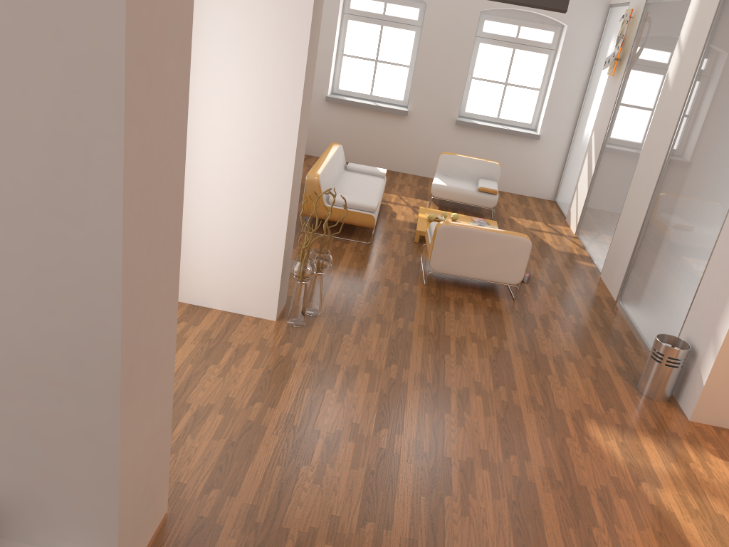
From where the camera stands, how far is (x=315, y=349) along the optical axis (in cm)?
467

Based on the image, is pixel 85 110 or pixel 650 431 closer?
pixel 85 110

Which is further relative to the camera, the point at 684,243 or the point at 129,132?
the point at 684,243

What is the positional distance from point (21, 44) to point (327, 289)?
13.2 feet

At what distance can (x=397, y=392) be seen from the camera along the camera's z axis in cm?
432

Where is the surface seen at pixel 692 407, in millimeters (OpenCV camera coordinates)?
(2378, 968, 4579)

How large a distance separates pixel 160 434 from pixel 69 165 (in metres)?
1.30

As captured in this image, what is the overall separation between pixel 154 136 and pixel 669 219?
4.97m

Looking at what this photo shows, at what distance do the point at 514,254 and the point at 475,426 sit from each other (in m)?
2.30

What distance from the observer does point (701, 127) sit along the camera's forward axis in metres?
5.38

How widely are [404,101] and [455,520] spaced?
8.16m

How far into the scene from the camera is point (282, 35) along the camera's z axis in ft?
13.7

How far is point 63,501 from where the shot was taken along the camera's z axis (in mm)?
2416

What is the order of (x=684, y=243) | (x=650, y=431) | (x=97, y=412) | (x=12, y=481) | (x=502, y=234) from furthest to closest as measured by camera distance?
(x=502, y=234) → (x=684, y=243) → (x=650, y=431) → (x=12, y=481) → (x=97, y=412)

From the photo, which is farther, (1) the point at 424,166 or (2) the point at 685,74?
(1) the point at 424,166

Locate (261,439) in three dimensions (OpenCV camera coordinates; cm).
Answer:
(-59, 96, 363)

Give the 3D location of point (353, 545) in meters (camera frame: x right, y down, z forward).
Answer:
(-0.05, 1.30, 3.02)

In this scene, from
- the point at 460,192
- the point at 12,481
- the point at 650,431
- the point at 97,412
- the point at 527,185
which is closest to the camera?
the point at 97,412

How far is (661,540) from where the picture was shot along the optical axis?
3.39m

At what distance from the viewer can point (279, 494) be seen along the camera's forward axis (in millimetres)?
3252

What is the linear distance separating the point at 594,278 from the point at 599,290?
1.27 ft

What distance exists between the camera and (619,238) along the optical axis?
684cm

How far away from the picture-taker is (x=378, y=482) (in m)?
3.45
